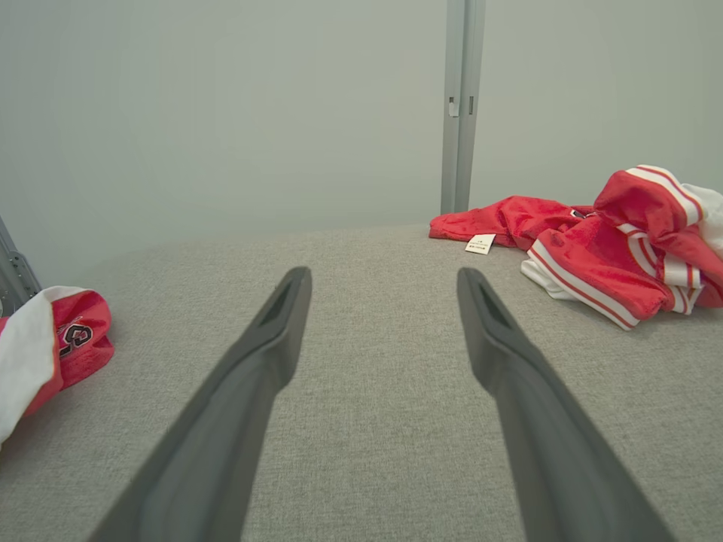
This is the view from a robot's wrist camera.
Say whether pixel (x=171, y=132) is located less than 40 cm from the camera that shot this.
No
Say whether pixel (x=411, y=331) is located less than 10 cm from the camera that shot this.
No
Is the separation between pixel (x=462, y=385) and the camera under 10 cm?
No
